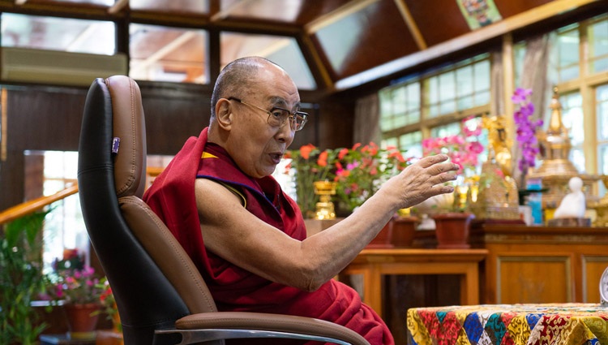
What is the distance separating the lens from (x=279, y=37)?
9531 mm

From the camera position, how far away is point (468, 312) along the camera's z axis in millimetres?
1916

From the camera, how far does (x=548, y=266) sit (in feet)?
11.7

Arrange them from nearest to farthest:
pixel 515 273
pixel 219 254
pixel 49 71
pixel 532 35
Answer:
pixel 219 254 < pixel 515 273 < pixel 532 35 < pixel 49 71

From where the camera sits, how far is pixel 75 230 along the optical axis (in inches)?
332

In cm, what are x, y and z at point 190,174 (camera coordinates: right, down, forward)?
(-21, 0, 156)

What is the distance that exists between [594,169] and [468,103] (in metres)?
1.59

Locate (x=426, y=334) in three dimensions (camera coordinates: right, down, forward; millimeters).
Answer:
(312, 410, 2123)

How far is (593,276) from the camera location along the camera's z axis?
3.62 meters

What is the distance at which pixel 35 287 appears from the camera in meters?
4.36

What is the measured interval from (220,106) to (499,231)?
85.1 inches

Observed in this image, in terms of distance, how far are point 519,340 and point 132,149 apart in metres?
0.88

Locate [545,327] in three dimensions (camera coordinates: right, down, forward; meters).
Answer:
(0.48, 0.31, 1.67)

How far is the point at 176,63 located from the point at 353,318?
7.69 metres

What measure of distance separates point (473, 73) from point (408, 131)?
3.63 ft

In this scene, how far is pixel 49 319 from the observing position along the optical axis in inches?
265

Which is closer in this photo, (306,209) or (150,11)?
(306,209)

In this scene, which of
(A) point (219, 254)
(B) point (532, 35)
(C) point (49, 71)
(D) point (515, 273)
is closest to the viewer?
(A) point (219, 254)

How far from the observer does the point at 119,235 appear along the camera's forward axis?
1.46 m

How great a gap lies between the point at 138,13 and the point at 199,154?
7447mm

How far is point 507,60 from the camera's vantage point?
711 cm

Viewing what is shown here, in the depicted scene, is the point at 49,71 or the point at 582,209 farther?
the point at 49,71

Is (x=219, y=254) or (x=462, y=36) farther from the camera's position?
(x=462, y=36)
